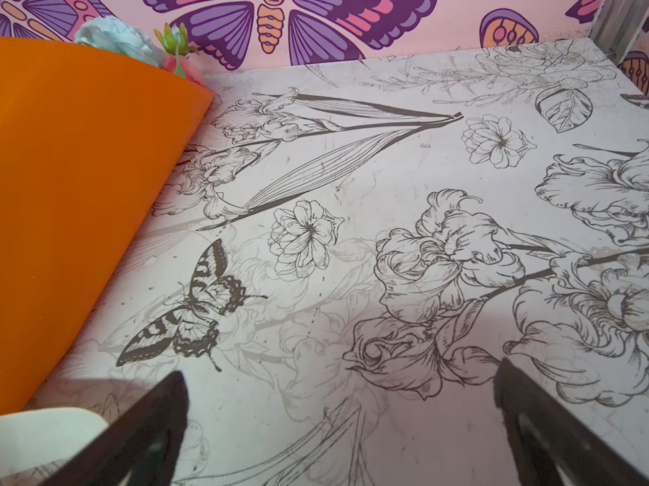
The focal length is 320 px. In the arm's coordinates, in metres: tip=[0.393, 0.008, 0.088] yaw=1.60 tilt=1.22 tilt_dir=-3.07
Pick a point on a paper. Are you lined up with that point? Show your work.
Paper: at (23, 179)
Going straight down, the gripper lands at: (356, 438)
Error right in the image: about -0.185 m
Error up in the image: about 0.110 m
Image right, in the arm's axes = (cos(yaw), sin(yaw)) = (cos(1.60), sin(1.60)) = (-0.029, 1.000)
Image up, in the arm's axes = (-sin(yaw), cos(yaw)) = (-1.000, -0.029)
Move = error right * image right + error up * image up = -0.185 * (-0.029, 1.000) + 0.110 * (-1.000, -0.029) = (-0.105, -0.188) m
Target = tip + move = (0.393, 0.008) + (-0.105, -0.188) = (0.288, -0.180) m
Distance to move = sqrt((-0.105)^2 + (-0.188)^2) = 0.215 m
Lined up (within 0.02 m)? 0.215 >= 0.02, so no
